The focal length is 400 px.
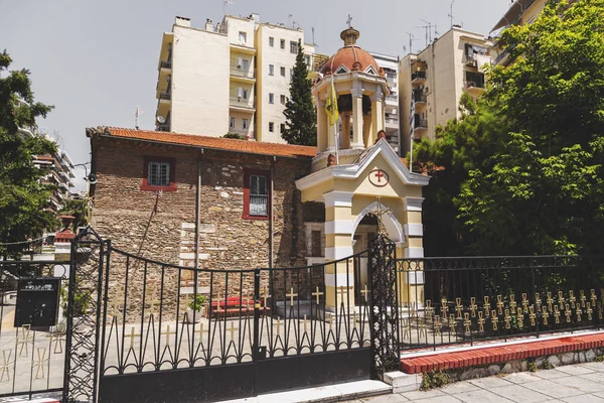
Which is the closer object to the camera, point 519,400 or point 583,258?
point 519,400

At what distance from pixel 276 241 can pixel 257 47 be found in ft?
112

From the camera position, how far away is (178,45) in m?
37.5

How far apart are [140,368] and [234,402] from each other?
1369 millimetres

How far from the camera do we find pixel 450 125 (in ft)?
53.9

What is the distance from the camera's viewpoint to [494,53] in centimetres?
3847

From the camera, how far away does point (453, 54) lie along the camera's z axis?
37.8 metres

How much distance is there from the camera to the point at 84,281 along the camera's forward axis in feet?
17.7

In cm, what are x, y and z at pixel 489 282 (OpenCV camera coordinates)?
(477, 206, 1020)

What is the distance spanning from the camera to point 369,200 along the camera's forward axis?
14.5m

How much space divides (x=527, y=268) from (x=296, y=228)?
9015 mm

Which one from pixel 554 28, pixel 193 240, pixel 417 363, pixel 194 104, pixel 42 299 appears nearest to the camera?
pixel 42 299

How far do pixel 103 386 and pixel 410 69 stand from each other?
4290 cm

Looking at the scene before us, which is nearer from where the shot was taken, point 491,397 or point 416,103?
point 491,397

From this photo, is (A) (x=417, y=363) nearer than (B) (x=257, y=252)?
Yes

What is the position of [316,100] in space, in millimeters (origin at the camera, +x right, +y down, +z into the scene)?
(604, -4184, 16609)

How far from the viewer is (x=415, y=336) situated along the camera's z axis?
9820mm

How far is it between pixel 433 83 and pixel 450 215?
28.4m

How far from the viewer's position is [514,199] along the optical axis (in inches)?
408

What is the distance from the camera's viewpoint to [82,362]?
5098 millimetres

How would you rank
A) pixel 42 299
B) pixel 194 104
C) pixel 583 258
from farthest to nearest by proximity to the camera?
pixel 194 104, pixel 583 258, pixel 42 299

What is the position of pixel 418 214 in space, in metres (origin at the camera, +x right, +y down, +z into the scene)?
(4.33, 0.47, 14.97)

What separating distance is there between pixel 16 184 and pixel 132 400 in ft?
51.7
